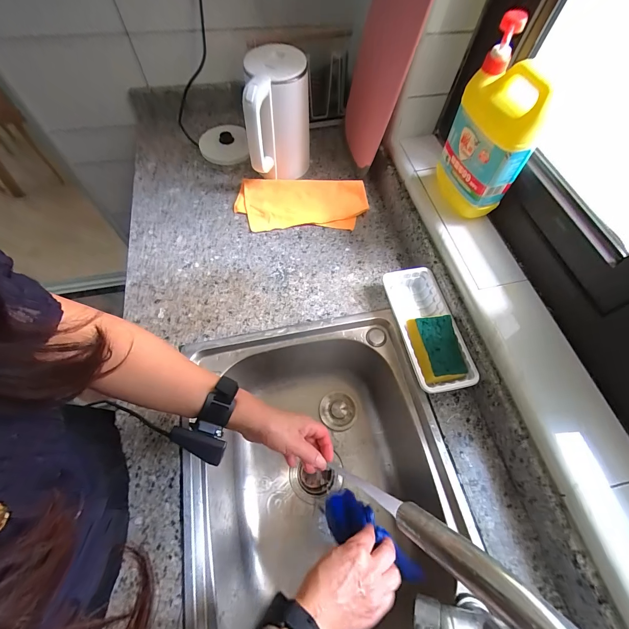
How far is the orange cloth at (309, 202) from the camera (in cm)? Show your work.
Endpoints: (233, 205), (369, 205)
Real size ≈ 30.7 cm
Size in pixels = 369 - 233 = 136 px
Focal length ≈ 300 px
Distance from the camera = focal length * real size / size in pixels = 300 * 30.7 / 136 = 67.7 cm
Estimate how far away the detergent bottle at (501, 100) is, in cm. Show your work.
Endpoints: (525, 11), (446, 201)
Real size ≈ 32.0 cm
Size in pixels = sqrt((525 - 446)^2 + (201 - 11)^2) = 206 px
Distance from the camera = focal length * real size / size in pixels = 300 * 32.0 / 206 = 46.6 cm
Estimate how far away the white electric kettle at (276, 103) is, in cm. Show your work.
Endpoints: (274, 43), (276, 179)
Real size ≈ 28.4 cm
Size in pixels = sqrt((276 - 274)^2 + (179 - 43)^2) = 136 px
Distance from the camera = focal length * real size / size in pixels = 300 * 28.4 / 136 = 62.6 cm
